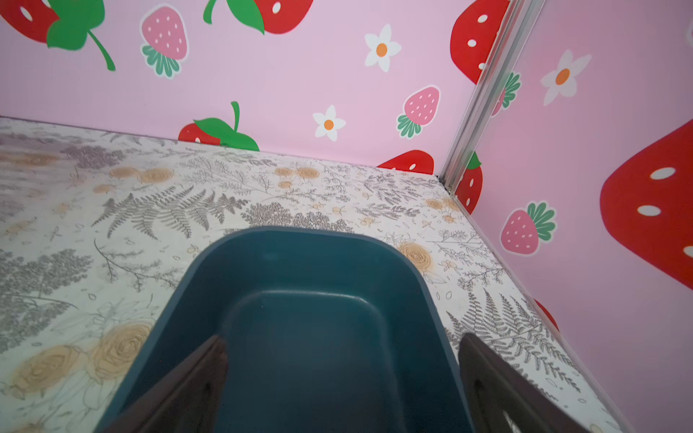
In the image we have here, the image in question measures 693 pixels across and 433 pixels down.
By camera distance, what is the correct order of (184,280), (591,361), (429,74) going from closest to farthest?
1. (184,280)
2. (591,361)
3. (429,74)

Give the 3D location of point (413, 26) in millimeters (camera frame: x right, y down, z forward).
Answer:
(116, -287, 401)

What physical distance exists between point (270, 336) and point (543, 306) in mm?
348

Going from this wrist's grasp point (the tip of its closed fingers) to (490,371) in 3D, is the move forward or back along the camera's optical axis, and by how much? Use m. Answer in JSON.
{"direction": "back", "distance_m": 0.020}

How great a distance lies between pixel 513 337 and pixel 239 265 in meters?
0.26

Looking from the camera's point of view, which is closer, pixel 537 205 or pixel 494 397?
pixel 494 397

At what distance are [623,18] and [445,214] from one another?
273mm

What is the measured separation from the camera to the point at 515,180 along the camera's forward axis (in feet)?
1.26

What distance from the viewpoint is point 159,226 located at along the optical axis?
0.877ft

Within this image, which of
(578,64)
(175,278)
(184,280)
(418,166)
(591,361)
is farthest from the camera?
(418,166)

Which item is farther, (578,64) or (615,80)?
(578,64)

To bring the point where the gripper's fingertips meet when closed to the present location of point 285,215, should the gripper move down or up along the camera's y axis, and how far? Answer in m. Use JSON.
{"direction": "up", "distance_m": 0.046}

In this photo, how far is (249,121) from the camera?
18.06 inches

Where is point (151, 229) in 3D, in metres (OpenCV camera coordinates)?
(-0.207, 0.019, 0.263)

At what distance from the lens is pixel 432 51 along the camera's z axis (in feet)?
1.39

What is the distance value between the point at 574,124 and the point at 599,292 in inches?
7.41

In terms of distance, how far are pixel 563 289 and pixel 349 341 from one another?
28.3 cm

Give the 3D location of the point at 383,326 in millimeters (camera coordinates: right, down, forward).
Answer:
(35, 93, 211)

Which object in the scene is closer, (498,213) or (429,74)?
(498,213)

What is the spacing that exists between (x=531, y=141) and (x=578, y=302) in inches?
8.37

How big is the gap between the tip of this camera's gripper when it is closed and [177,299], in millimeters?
103

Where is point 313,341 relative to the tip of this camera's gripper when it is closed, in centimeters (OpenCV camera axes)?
(-2.3, 4.8, 10.2)

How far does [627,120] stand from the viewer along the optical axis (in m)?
0.25

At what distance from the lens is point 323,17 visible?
0.39m

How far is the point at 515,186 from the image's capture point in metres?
0.38

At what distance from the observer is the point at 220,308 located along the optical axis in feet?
0.62

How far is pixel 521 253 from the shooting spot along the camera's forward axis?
0.36 m
